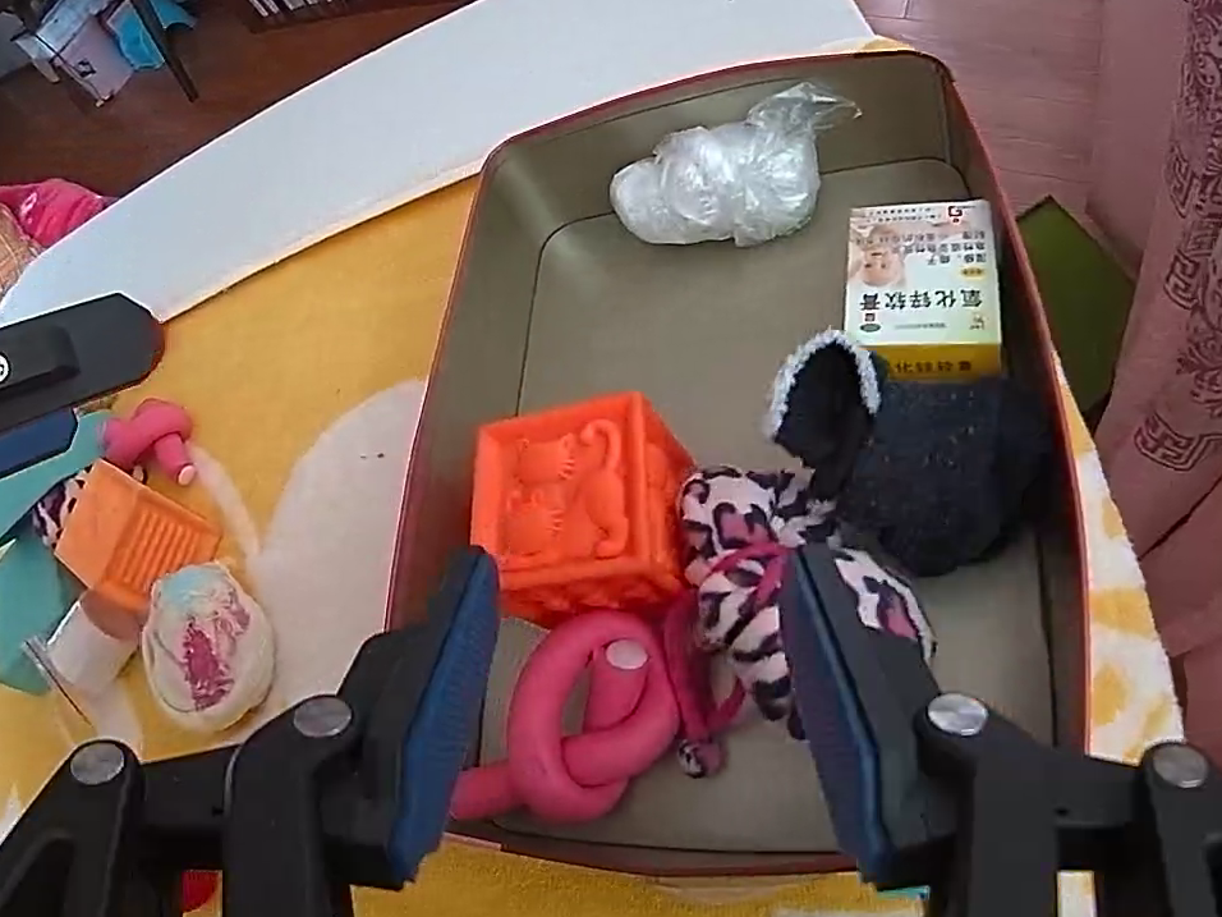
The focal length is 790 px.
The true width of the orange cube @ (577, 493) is 2.3 in.
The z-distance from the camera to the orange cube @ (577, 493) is 8.3 in.
